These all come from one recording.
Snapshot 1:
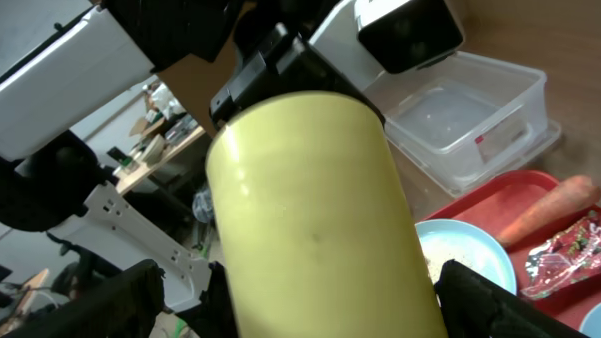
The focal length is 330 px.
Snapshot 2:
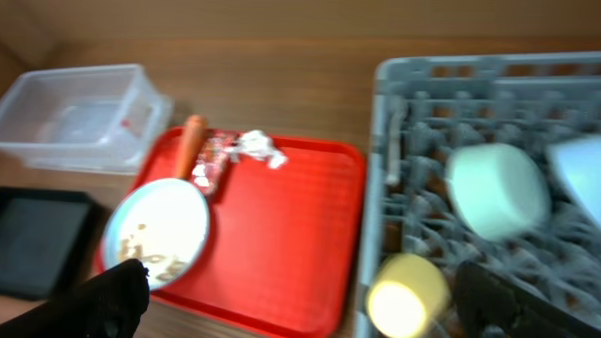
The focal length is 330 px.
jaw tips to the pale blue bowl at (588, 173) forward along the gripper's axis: 22.8 centimetres
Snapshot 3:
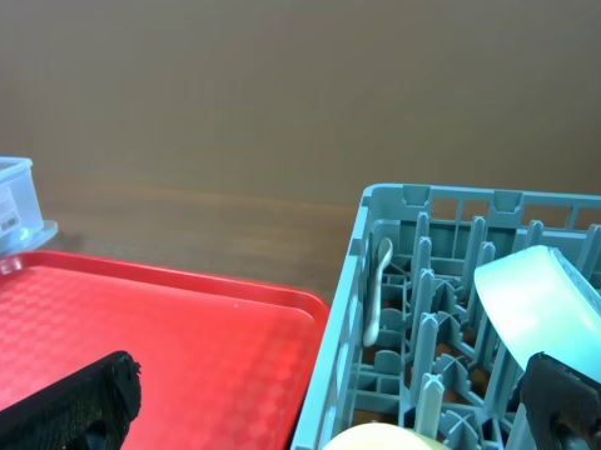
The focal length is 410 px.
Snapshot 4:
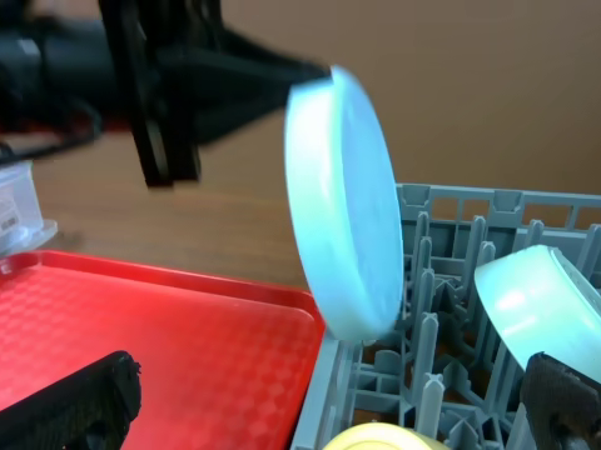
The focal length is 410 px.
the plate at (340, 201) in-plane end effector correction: 0.4 centimetres to the right / 0.6 centimetres up
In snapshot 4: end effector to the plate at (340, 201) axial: 9.4 centimetres
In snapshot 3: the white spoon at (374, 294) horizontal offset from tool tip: 3.9 centimetres to the right
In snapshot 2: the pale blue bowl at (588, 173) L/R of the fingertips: right
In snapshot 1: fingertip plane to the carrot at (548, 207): 25.2 centimetres
